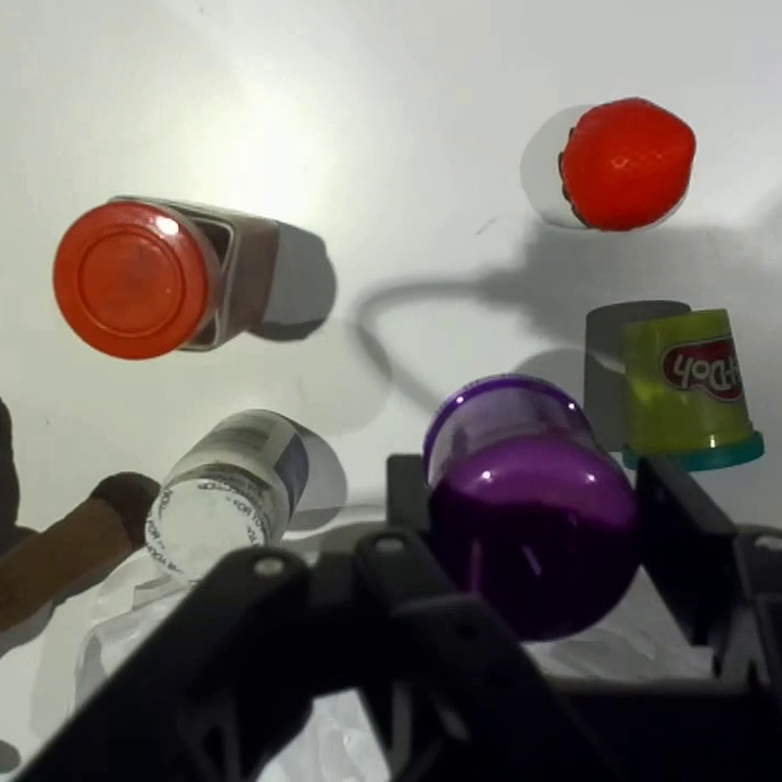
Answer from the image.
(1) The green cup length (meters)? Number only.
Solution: 0.056
